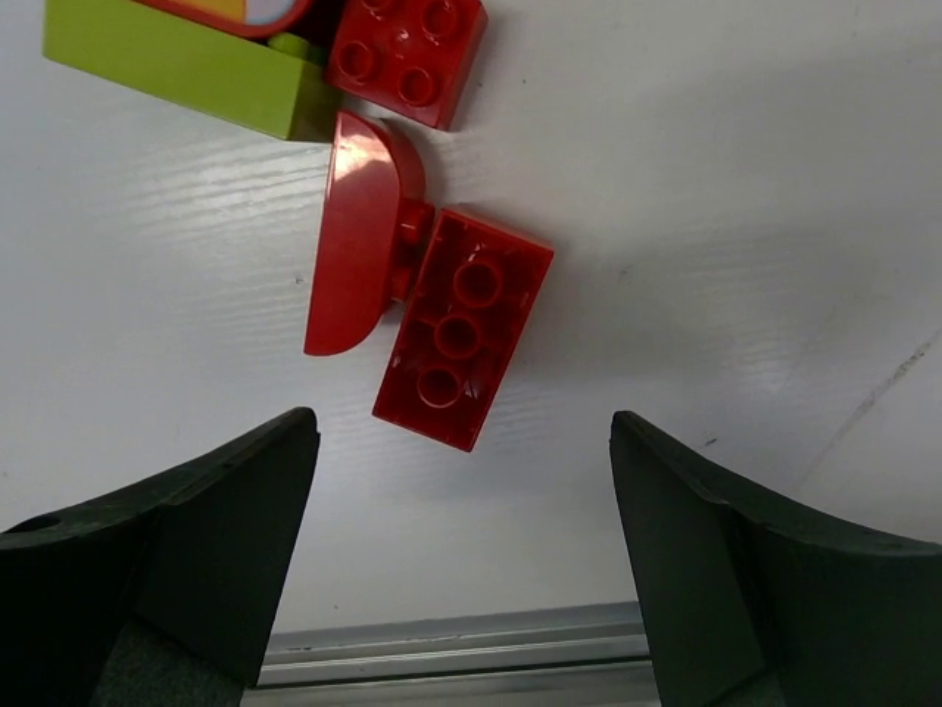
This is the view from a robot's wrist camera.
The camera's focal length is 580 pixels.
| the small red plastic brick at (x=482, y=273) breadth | 3.1 cm |
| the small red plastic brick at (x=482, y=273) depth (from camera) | 15.6 cm |
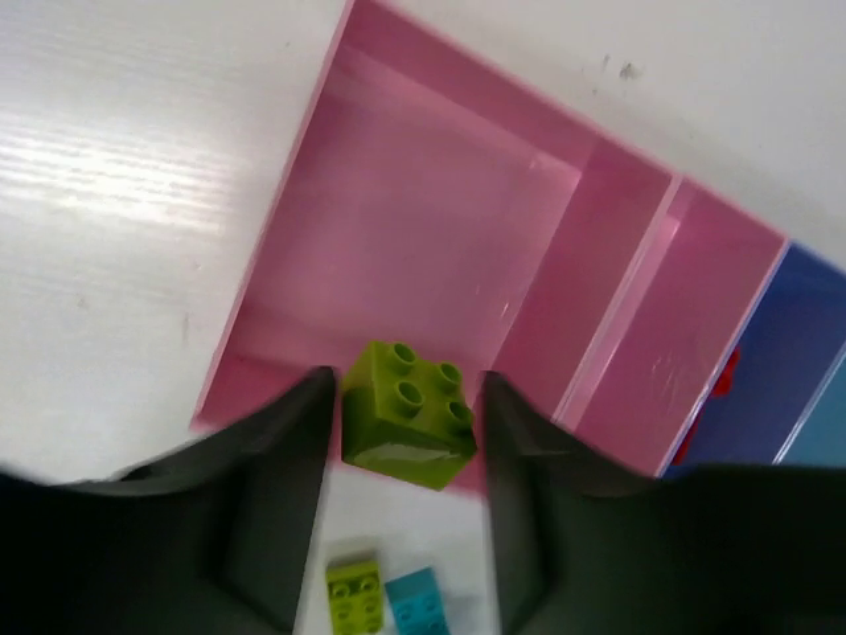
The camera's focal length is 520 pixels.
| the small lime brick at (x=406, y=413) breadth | 3.7 cm |
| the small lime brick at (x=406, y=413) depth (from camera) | 13.0 cm |
